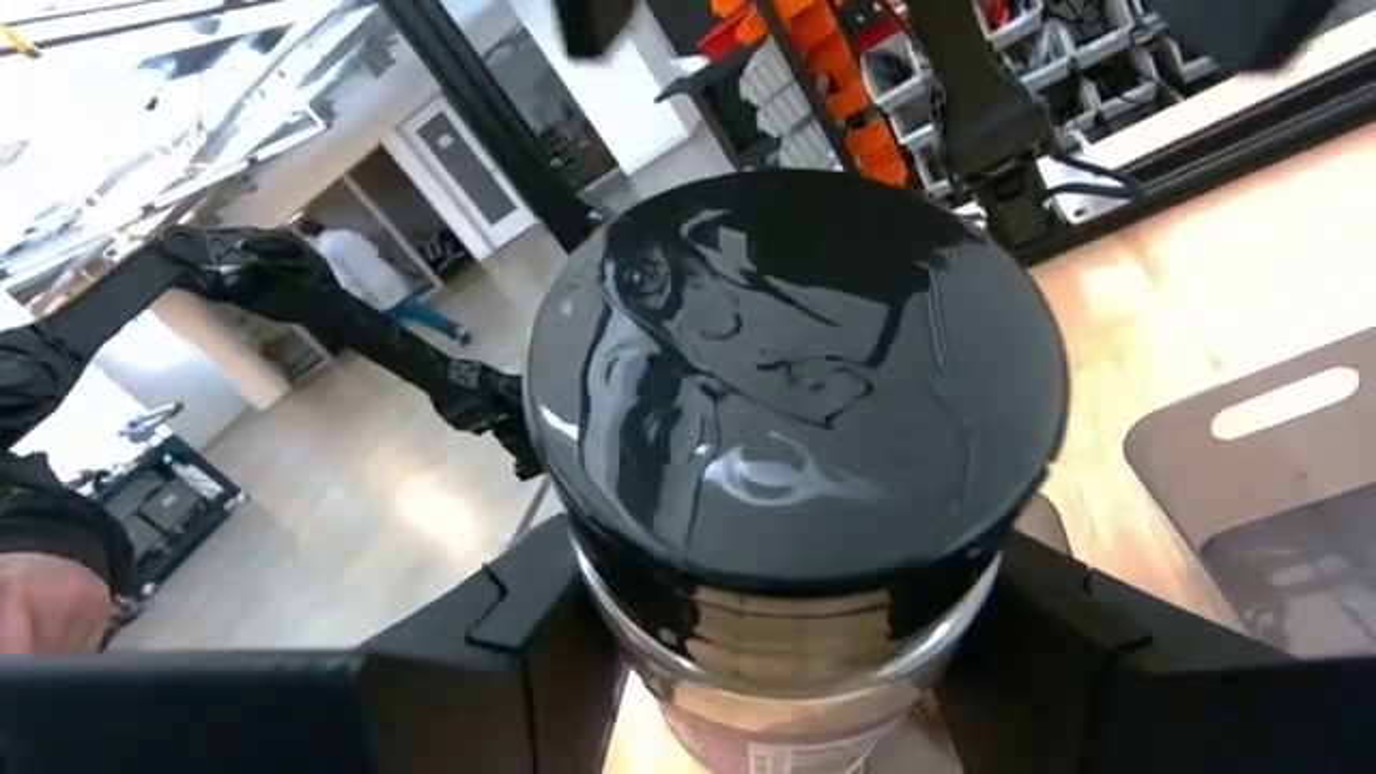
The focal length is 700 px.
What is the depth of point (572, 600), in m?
0.071
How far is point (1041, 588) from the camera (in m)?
0.070
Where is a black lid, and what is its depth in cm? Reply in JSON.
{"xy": [796, 366], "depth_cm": 5.5}
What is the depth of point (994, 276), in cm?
6.0
